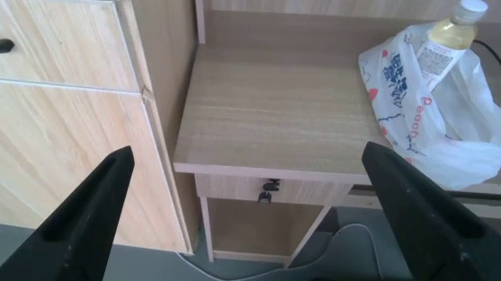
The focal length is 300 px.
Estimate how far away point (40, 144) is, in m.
0.580
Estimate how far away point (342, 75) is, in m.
0.619
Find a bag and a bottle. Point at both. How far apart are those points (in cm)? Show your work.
Bag: at (422, 127), depth: about 43.4 cm
Bottle: at (451, 34), depth: about 46.5 cm
Difference across the image: about 16.7 cm
Depth difference = 46.5 - 43.4 = 3.1 cm
Straight-line distance = sqrt(difference across the image^2 + depth difference^2) = sqrt(16.7^2 + 3.1^2) = 17.0 cm
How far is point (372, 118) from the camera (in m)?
0.553
